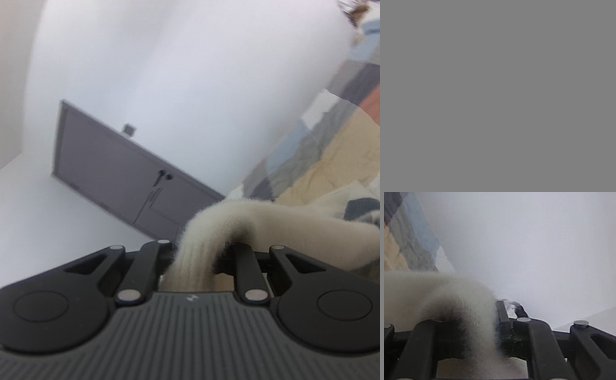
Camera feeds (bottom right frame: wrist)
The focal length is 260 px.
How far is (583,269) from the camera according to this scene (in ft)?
5.68

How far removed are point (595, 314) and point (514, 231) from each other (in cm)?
97.2

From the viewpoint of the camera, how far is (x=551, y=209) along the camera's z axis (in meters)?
1.47

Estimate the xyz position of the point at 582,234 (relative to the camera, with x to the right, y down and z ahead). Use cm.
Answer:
(51.9, -31.1, 158.1)

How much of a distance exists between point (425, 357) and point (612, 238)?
1.74 meters

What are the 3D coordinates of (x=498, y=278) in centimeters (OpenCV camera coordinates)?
(-0.8, -5.2, 172.8)

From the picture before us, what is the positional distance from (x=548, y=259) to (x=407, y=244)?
1.11m

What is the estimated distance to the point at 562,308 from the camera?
6.307 ft

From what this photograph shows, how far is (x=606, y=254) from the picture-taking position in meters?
1.68

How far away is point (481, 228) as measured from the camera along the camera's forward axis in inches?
59.65

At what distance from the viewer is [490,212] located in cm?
145.9

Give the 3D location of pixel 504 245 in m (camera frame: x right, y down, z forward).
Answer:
(0.027, -0.247, 1.587)

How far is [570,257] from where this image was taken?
1.67 meters

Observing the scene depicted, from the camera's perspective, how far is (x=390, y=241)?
63.4cm

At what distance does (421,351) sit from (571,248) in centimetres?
164.2

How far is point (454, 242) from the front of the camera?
1.55 metres
